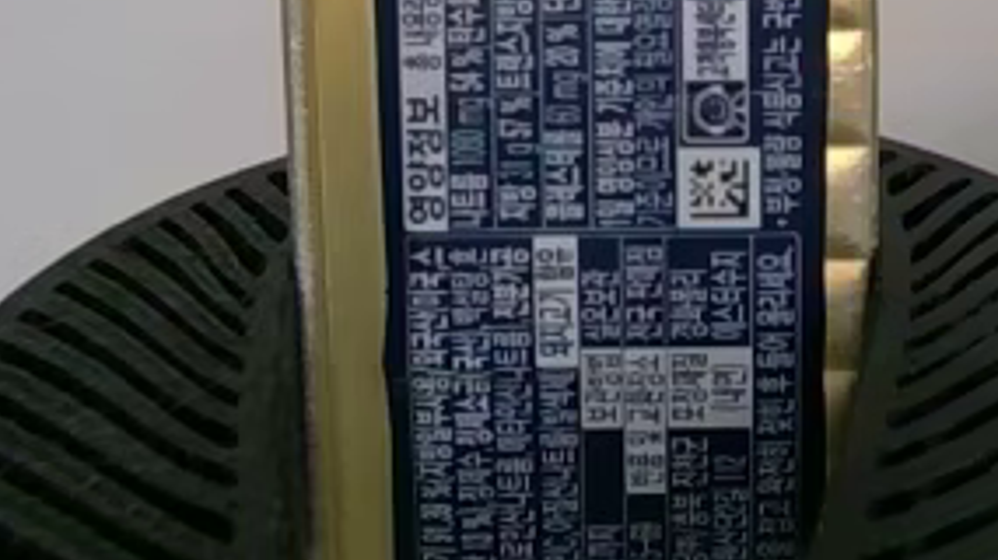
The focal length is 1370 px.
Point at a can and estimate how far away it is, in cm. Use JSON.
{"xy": [583, 8], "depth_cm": 10.5}
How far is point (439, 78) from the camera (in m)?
0.10
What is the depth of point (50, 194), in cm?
46.2
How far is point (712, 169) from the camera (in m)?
0.11
